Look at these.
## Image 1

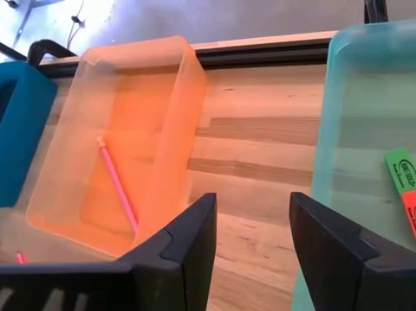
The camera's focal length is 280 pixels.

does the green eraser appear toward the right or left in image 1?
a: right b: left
a: right
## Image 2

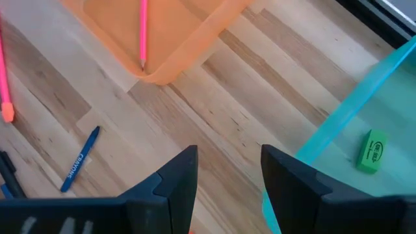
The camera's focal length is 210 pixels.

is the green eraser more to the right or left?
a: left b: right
b: right
